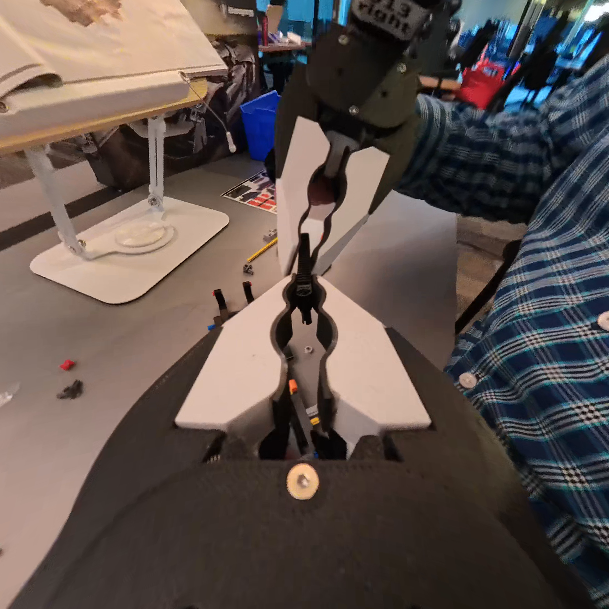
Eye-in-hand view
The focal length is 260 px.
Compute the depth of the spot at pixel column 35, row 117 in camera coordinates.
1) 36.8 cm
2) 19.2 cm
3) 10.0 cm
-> 2)
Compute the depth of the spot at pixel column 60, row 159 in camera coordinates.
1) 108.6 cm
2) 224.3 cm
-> 2)
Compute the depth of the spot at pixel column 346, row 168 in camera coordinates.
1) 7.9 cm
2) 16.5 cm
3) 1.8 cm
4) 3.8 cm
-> 2)
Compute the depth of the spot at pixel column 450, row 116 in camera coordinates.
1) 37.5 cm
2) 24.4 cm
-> 2)
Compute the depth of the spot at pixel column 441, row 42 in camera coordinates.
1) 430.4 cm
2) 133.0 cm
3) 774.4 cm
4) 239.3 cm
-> 2)
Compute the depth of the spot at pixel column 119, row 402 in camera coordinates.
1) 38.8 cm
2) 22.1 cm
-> 2)
